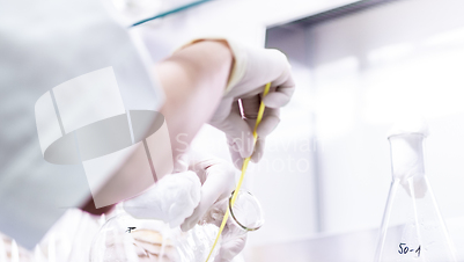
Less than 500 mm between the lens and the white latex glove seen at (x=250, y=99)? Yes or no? No
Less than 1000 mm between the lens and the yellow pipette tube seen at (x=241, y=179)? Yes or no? Yes
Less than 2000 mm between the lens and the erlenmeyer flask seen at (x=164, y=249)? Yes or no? Yes
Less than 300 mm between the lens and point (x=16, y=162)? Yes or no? No
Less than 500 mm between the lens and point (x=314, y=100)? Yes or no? No
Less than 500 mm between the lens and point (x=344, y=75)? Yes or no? No
